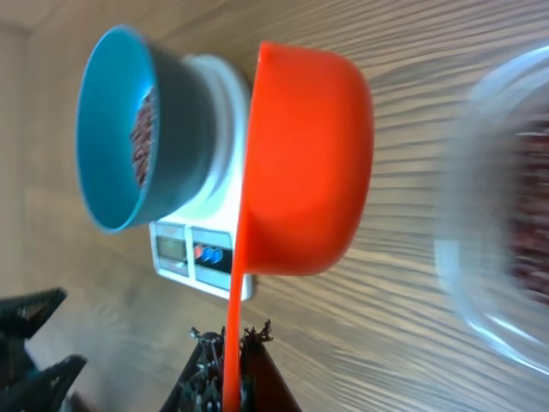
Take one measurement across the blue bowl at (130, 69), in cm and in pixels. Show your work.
Real size ~ 13.2 cm
Edges: (144, 41), (144, 223)
Apparent size = 223 - 41 = 182 px
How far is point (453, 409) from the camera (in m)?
0.217
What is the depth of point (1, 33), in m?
0.879
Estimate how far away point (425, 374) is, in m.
0.229
